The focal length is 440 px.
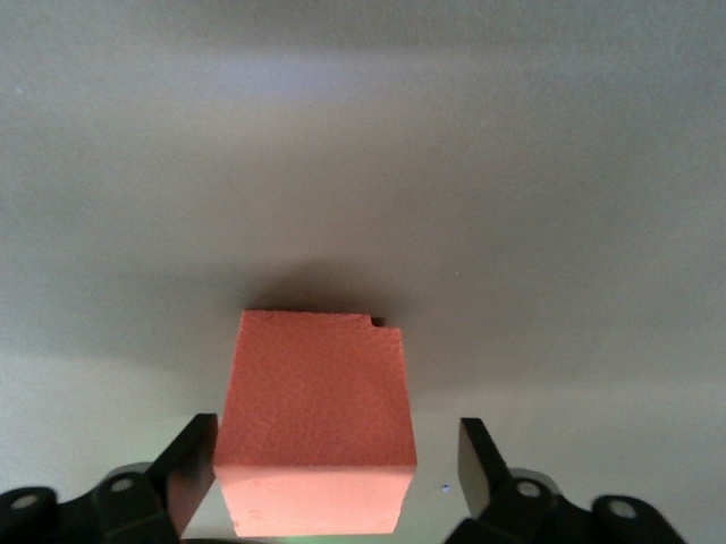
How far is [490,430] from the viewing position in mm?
240

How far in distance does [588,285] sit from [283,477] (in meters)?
0.13

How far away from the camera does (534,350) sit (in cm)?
19.1

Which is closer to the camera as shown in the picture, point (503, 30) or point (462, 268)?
point (503, 30)

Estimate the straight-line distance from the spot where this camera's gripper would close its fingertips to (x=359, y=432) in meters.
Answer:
0.03

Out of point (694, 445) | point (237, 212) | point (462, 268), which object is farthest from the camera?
point (694, 445)

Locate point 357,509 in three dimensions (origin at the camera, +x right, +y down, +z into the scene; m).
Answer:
(-0.003, 0.080, 0.150)

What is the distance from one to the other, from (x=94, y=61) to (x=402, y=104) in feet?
0.24

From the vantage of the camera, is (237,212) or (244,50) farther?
(237,212)

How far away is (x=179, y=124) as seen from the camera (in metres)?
0.11

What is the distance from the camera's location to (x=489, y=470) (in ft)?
0.39

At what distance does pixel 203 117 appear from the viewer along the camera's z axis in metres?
0.11

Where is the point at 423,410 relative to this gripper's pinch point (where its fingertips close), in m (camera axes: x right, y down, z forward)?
(0.039, 0.005, 0.057)

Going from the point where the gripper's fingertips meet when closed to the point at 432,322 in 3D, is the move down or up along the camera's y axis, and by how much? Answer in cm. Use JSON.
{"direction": "up", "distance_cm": 4.4}

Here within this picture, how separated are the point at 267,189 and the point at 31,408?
169mm

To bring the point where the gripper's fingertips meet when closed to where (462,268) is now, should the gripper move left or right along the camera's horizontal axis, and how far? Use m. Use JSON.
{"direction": "right", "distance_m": 0.044}

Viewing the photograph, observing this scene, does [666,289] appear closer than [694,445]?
Yes

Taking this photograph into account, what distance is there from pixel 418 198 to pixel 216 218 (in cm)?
6.2

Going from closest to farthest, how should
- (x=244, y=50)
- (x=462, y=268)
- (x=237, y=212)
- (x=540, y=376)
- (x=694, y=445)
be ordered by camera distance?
(x=244, y=50)
(x=237, y=212)
(x=462, y=268)
(x=540, y=376)
(x=694, y=445)

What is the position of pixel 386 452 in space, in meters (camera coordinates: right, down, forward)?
(0.006, 0.053, 0.132)

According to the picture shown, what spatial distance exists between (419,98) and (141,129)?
0.238ft

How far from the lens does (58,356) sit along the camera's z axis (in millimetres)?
177

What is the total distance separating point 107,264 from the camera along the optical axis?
0.14 meters

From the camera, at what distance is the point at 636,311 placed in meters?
0.18

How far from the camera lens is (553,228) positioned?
14.4 centimetres

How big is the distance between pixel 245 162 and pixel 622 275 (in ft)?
0.45

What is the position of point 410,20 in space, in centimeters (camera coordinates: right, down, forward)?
(1.0, -5.8, 10.0)
